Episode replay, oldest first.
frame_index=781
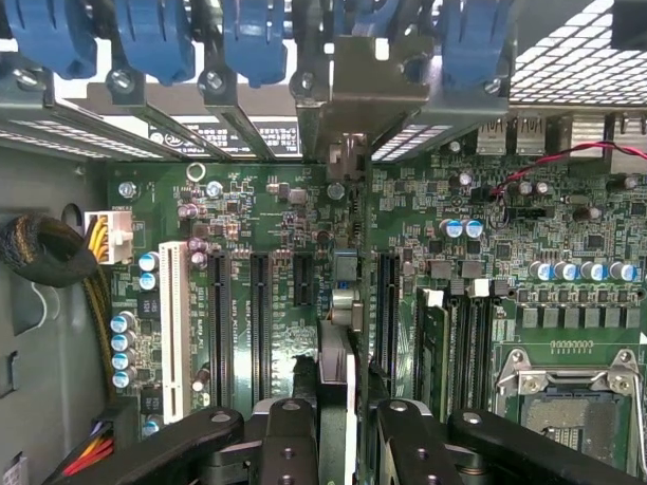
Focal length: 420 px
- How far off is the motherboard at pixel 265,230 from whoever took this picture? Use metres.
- The motherboard at pixel 265,230 appears at a camera distance of 0.202 m.
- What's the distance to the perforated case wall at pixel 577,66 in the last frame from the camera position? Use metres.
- The perforated case wall at pixel 577,66 in the last frame sits 0.122 m from the camera.
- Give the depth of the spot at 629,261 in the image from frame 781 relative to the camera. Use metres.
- From the lens, the spot at 629,261 in the image from frame 781 is about 0.209 m away.
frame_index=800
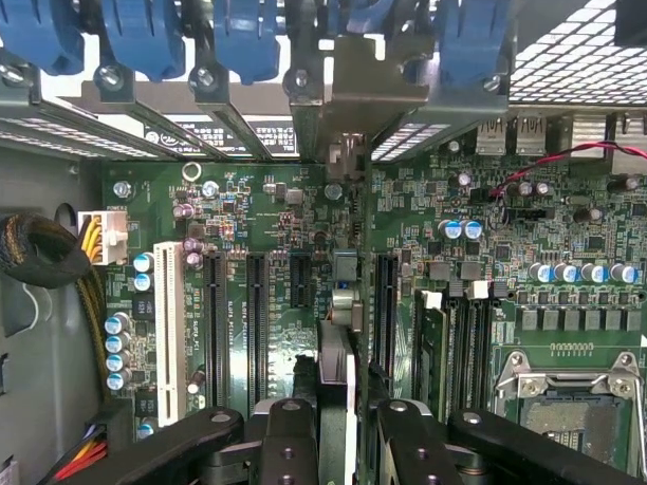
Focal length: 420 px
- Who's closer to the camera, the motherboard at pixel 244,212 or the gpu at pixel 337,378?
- Looking at the motherboard at pixel 244,212 and the gpu at pixel 337,378, the camera sits closer to the gpu.
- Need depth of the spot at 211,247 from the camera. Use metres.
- The distance between the lens and the spot at 211,247 is 0.199 m.
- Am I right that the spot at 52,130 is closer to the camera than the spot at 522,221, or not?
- yes
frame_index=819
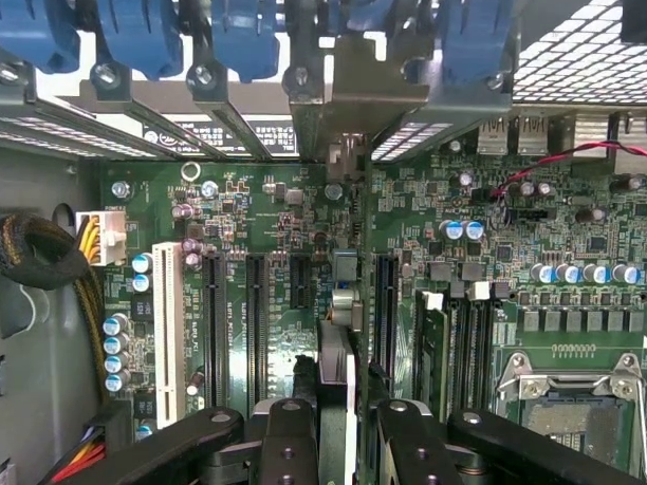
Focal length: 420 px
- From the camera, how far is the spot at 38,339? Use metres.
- Looking through the camera, the spot at 38,339 is about 0.162 m away.
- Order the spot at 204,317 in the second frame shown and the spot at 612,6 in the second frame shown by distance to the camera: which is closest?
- Looking at the spot at 204,317 in the second frame shown and the spot at 612,6 in the second frame shown, what sits nearer the lens is the spot at 612,6 in the second frame shown.
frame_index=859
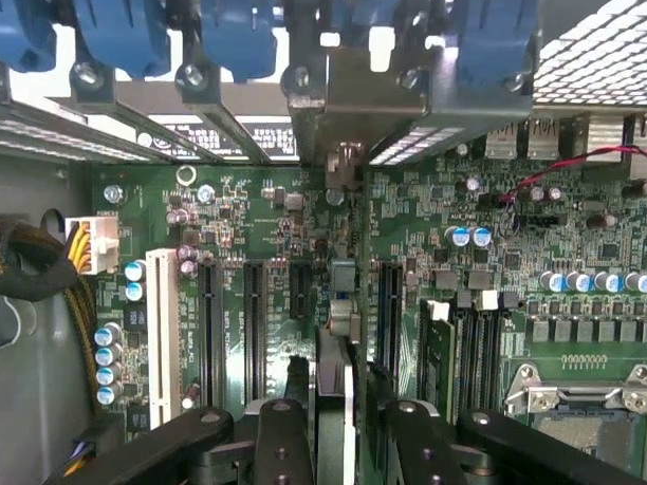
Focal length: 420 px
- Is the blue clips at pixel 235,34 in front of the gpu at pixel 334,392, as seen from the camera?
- yes
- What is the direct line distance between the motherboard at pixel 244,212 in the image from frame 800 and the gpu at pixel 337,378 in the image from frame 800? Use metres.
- Taking depth into account, the motherboard at pixel 244,212 in the image from frame 800 and the gpu at pixel 337,378 in the image from frame 800 are 0.099 m apart.
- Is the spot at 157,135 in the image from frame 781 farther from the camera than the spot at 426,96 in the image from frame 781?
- yes
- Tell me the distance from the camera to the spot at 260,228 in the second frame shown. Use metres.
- The z-distance from the camera to the spot at 260,228 in the second frame shown is 0.199 m.
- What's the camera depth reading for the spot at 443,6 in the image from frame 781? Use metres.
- Seen from the camera, the spot at 443,6 in the image from frame 781 lies at a depth of 0.079 m.
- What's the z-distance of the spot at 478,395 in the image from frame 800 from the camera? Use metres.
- Measured from the camera, the spot at 478,395 in the image from frame 800 is 0.207 m away.
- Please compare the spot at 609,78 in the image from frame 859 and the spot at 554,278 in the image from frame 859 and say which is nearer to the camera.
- In the depth comparison of the spot at 609,78 in the image from frame 859 and the spot at 554,278 in the image from frame 859, the closer one is the spot at 609,78 in the image from frame 859.
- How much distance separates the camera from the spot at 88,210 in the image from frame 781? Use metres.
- From the look of it, the spot at 88,210 in the image from frame 781 is 0.193 m from the camera.
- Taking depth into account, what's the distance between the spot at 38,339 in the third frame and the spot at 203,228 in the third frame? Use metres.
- Between the spot at 38,339 in the third frame and the spot at 203,228 in the third frame, the distance is 0.080 m.
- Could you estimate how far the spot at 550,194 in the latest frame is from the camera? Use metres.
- The range from the camera to the spot at 550,194 in the latest frame is 0.180 m.
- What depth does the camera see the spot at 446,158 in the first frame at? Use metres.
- From the lens, the spot at 446,158 in the first frame is about 0.201 m away.
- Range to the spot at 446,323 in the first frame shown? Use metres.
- Seen from the camera, the spot at 446,323 in the first frame shown lies at a depth of 0.176 m.
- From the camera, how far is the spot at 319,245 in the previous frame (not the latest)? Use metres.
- Seen from the camera, the spot at 319,245 in the previous frame (not the latest) lies at a depth of 0.199 m.
